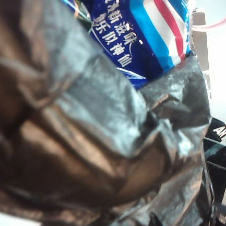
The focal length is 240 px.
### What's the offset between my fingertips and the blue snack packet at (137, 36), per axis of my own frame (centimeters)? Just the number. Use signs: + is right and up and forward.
2, 5, 12

